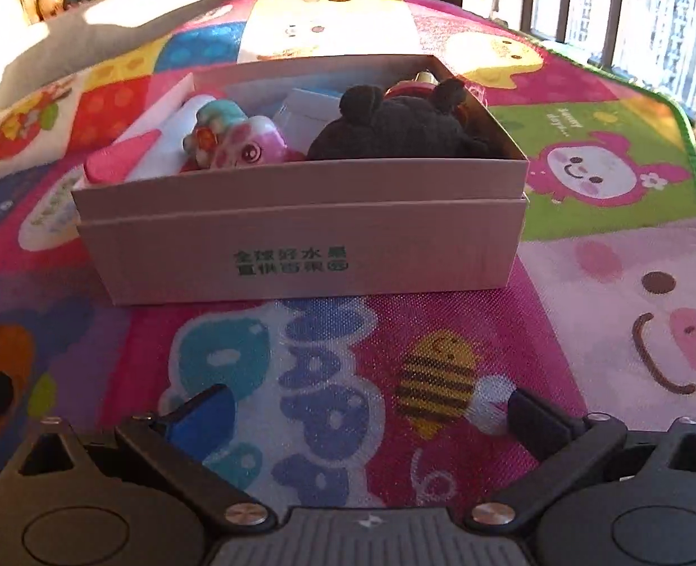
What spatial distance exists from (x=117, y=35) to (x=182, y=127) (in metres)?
1.350

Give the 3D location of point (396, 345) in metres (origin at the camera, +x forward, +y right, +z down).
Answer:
(0.170, 0.020, 0.026)

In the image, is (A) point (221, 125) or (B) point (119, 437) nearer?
(B) point (119, 437)

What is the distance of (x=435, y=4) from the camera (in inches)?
18.54

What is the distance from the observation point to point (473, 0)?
3.893 ft

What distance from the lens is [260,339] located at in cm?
17.6

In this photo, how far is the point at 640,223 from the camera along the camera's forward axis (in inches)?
8.44

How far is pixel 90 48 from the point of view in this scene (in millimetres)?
1100

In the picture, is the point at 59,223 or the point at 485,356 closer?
the point at 485,356

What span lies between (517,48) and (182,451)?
518mm

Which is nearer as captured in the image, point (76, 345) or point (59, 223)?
point (76, 345)

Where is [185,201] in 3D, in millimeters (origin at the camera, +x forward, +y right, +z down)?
(152, -63, -32)

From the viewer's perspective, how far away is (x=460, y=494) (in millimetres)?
123

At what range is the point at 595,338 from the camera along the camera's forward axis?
6.49 inches

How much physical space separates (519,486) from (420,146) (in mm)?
145

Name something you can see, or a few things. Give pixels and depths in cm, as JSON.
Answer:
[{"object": "box", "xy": [303, 233], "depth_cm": 16.3}, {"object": "mat", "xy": [561, 306], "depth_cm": 18.1}]

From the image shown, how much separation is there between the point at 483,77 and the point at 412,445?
380 mm

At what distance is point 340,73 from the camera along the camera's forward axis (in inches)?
11.40
